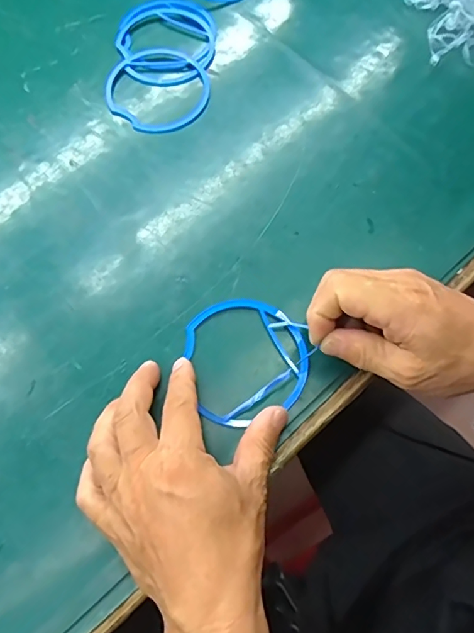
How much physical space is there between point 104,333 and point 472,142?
1.153 ft

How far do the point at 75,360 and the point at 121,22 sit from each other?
344mm

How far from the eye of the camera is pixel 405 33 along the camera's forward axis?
0.467 metres

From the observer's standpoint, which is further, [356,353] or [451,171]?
[451,171]

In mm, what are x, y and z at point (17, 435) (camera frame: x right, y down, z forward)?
(-152, 82, 334)

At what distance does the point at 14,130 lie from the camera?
433mm

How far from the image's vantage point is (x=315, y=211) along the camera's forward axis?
0.401 metres

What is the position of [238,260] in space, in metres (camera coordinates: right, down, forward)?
(0.001, -0.045, 0.384)

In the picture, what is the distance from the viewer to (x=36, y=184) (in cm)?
41.0

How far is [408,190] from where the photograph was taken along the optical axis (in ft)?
1.337

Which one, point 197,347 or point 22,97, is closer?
point 197,347

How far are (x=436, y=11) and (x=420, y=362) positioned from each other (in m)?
0.381

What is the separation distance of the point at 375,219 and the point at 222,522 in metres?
0.263

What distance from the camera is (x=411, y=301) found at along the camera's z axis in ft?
0.917

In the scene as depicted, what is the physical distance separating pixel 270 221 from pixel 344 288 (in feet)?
0.408

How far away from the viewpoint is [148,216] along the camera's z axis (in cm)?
39.9

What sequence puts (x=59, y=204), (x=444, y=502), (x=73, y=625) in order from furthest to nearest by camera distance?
(x=444, y=502)
(x=59, y=204)
(x=73, y=625)

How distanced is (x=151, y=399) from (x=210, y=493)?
0.259ft

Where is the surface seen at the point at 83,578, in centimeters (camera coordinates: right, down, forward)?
(-9.5, 16.2, 30.0)

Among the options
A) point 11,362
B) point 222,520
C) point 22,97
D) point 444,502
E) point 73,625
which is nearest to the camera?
point 222,520

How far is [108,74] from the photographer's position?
0.453 metres

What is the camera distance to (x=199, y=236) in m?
0.392

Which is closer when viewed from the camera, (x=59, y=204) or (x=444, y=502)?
(x=59, y=204)
